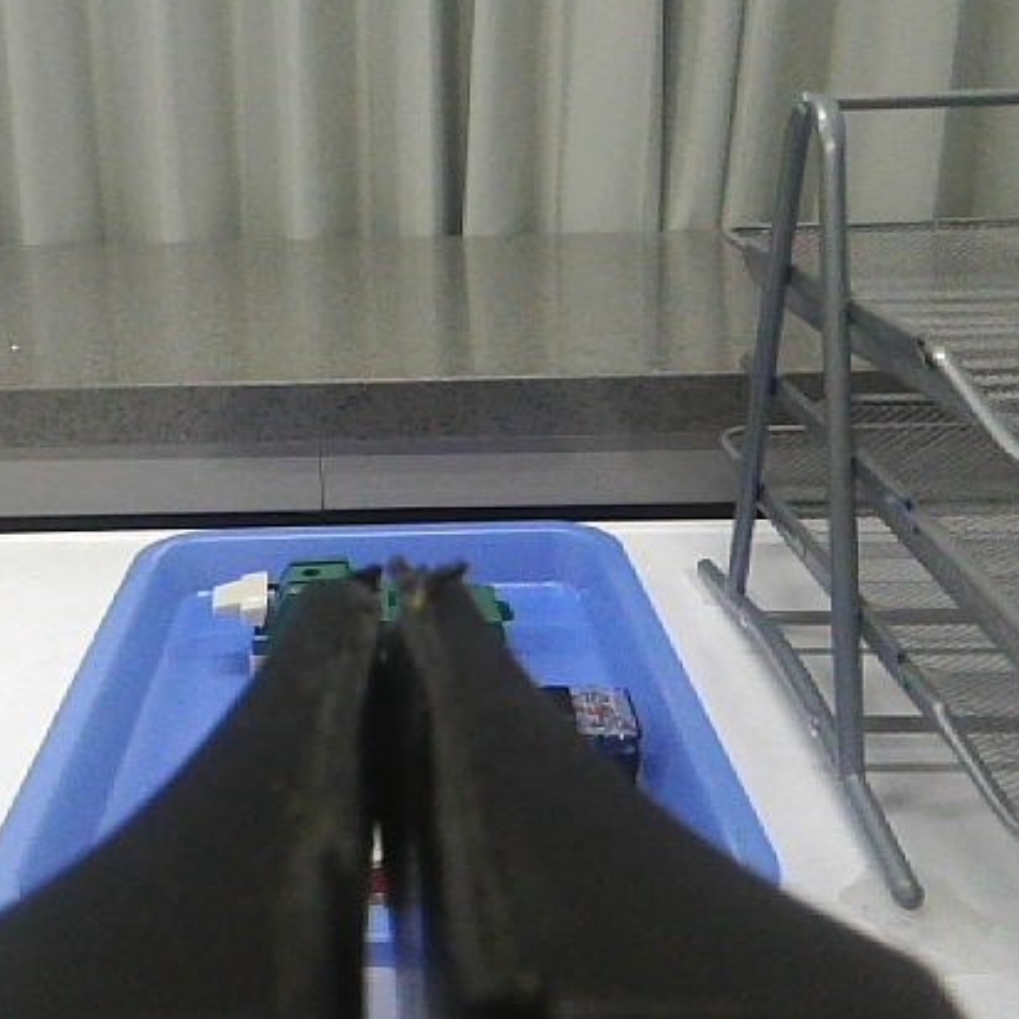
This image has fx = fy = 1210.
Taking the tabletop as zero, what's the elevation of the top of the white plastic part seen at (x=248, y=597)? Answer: 1.7 inches.
